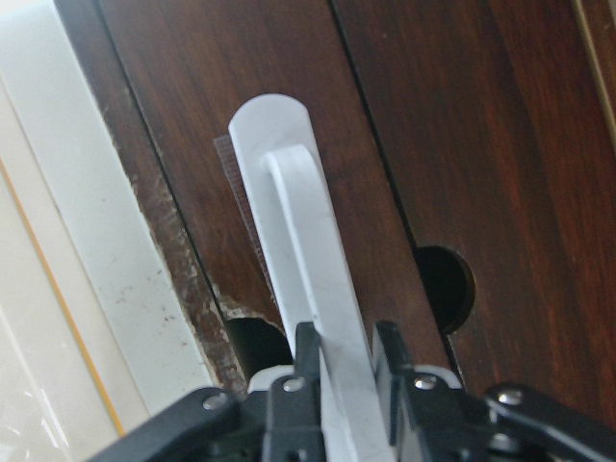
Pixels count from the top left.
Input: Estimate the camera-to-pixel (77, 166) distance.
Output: 0.164m from the camera.
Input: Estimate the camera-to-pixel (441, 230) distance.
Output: It's about 0.182m away.
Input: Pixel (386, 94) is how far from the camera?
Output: It's roughly 0.175m from the lens.
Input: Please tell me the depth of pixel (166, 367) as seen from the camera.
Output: 0.173m from the camera.
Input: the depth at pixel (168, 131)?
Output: Around 0.163m.
